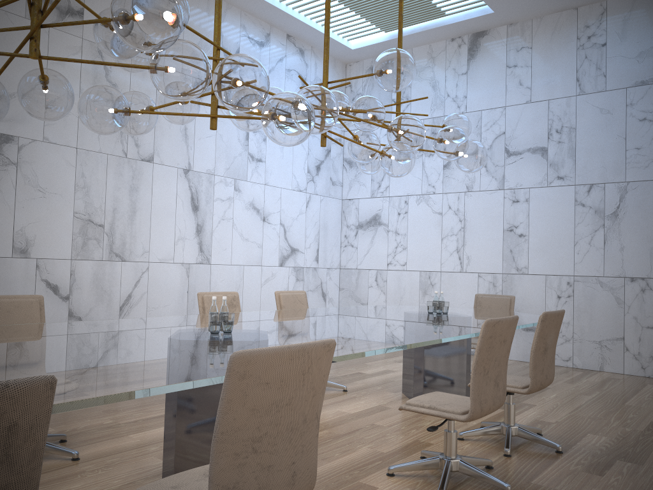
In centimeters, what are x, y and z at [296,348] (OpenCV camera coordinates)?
(-10, 33, 180)

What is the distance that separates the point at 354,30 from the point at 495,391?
25.7 feet

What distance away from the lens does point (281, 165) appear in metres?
9.00

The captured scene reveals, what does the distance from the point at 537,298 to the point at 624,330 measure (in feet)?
3.81

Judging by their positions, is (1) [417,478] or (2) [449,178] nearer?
(1) [417,478]

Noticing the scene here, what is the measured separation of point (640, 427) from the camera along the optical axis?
4730 millimetres

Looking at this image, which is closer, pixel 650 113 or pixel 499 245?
pixel 650 113

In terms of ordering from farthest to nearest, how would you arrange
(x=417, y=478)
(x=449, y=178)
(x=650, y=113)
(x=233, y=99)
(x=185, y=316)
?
(x=449, y=178) > (x=650, y=113) > (x=185, y=316) > (x=417, y=478) > (x=233, y=99)

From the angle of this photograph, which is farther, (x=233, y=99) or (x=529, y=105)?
(x=529, y=105)

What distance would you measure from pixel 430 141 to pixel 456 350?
15.5 feet

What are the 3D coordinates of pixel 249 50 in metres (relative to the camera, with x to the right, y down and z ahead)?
(-1.16, -2.91, 8.44)

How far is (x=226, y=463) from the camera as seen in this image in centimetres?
167

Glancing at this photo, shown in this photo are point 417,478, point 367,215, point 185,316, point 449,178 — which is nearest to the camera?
point 417,478

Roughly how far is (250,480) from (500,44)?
27.3 ft

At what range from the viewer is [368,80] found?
32.9 ft

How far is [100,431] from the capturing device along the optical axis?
4.13 meters

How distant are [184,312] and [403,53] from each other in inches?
196

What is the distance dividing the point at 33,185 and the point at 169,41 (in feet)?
14.5

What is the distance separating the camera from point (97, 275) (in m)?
6.54

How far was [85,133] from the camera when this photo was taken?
6.42m

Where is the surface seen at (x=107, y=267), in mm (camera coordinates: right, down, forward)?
(-2569, 265, 6632)

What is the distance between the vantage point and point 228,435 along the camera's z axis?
1.66 meters

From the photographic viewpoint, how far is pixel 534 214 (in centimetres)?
813
